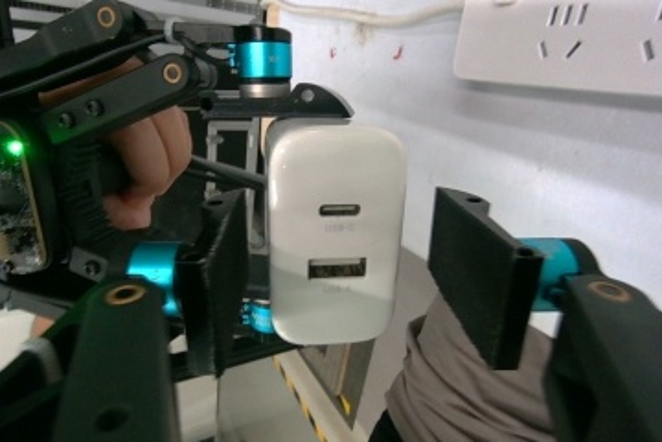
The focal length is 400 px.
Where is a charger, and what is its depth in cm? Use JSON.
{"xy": [335, 231], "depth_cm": 10.7}
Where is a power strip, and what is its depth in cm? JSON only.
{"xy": [572, 45], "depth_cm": 17.6}
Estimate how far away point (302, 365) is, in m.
2.095
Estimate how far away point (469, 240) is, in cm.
9.2
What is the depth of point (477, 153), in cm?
25.7
